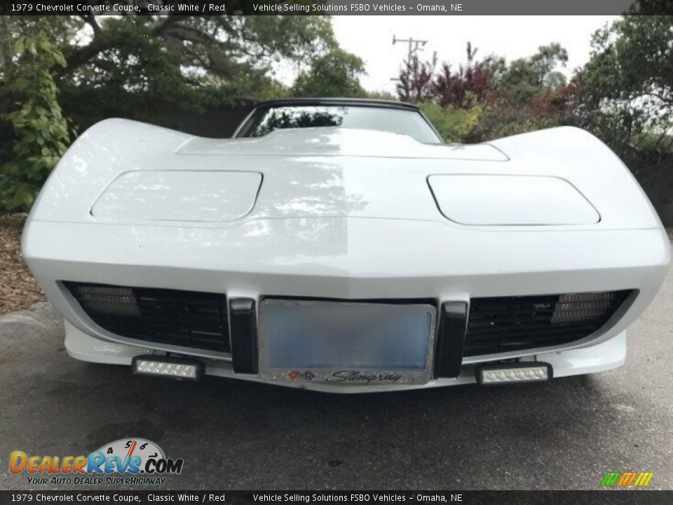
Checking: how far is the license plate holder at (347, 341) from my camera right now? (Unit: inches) 47.0 inches
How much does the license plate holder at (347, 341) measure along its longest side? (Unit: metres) 0.348 metres
